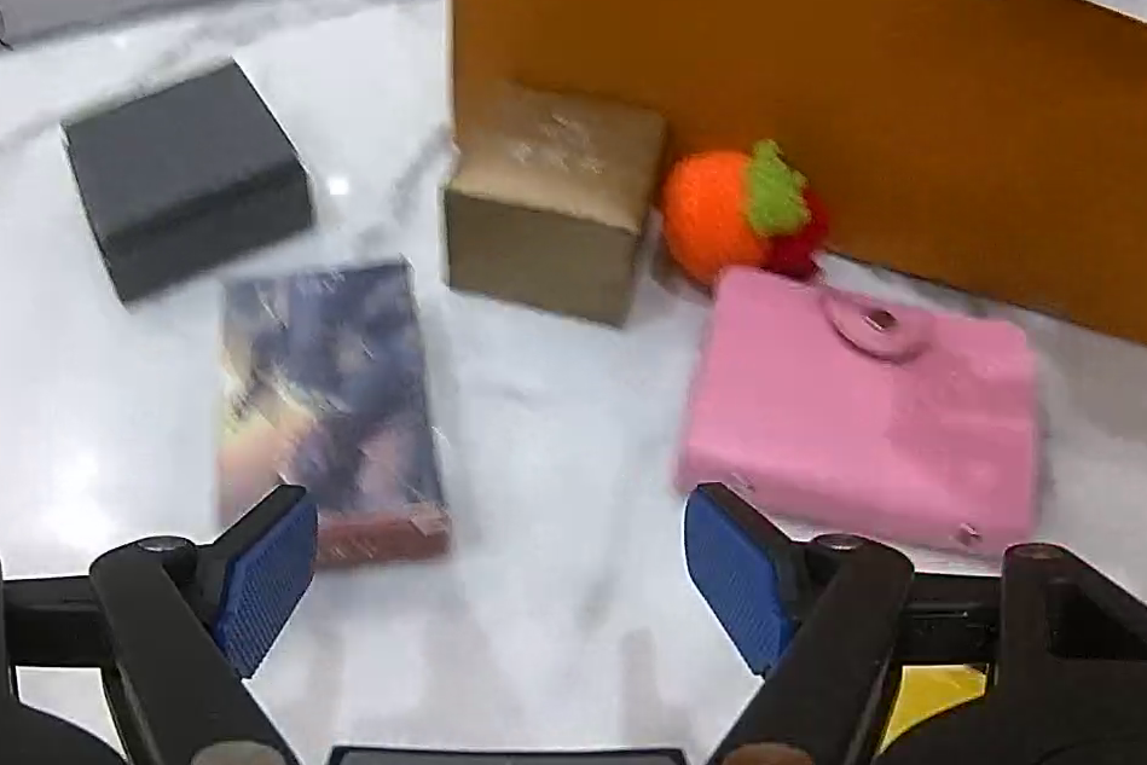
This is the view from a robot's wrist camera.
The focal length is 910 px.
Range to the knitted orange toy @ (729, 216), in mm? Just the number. 260
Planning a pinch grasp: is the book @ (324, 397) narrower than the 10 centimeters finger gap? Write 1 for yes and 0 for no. 1
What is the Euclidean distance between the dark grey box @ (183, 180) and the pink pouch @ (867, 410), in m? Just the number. 0.215
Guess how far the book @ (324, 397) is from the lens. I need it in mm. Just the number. 228
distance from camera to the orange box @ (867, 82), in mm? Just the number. 249
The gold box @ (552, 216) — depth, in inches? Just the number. 9.9
